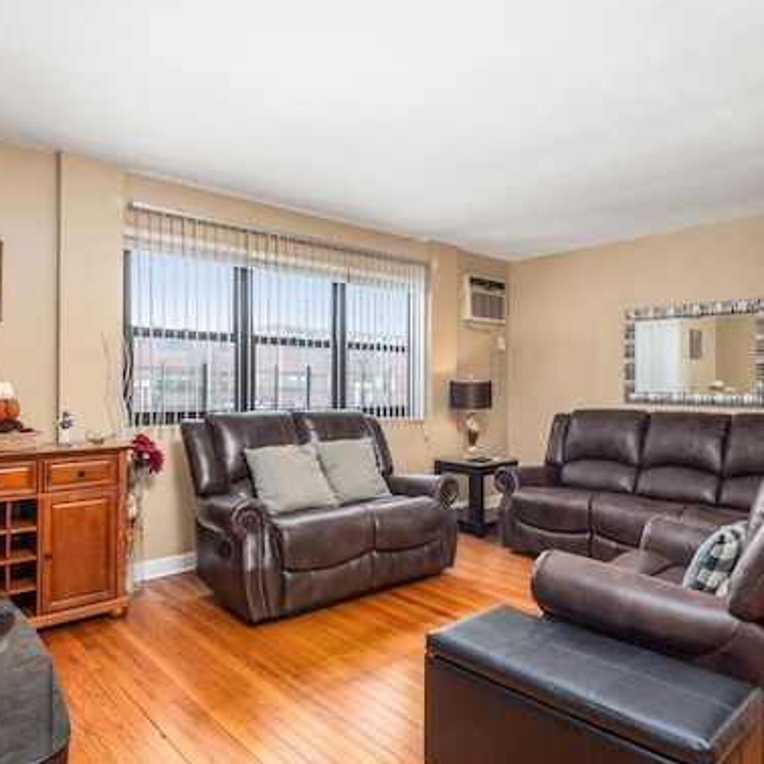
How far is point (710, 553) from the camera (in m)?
1.93
